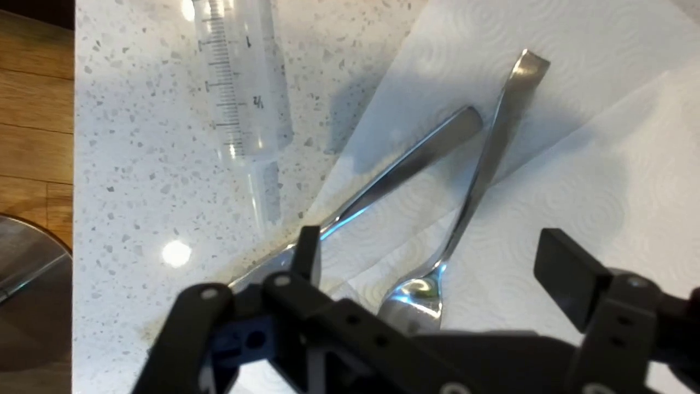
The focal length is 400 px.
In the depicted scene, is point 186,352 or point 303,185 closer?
point 186,352

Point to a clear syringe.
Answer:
[235,82]

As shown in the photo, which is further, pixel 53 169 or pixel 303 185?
pixel 53 169

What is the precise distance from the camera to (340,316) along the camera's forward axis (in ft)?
0.300

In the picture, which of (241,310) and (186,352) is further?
(241,310)

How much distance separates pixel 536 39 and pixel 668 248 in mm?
149

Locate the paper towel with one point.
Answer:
(646, 181)

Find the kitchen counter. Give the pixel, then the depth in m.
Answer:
[136, 164], 0.207 m

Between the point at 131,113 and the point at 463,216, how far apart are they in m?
0.184

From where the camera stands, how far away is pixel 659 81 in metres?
0.222

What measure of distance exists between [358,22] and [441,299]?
0.156 metres

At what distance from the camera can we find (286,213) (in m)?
0.221

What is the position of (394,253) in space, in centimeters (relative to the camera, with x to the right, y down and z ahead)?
(2.4, 3.1, 23.0)

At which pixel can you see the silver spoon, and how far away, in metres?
[477, 189], 0.226 metres

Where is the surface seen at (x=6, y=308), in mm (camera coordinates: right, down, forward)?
(-991, 315, 1149)

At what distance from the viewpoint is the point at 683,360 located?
0.113 metres

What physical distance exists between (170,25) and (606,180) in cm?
24.7

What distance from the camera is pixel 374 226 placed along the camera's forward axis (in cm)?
22.6

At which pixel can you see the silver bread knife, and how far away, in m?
(386, 185), 0.220 m

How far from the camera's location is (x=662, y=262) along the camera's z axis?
241mm

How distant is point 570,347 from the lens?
0.301 ft

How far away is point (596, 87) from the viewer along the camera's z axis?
22.0 centimetres
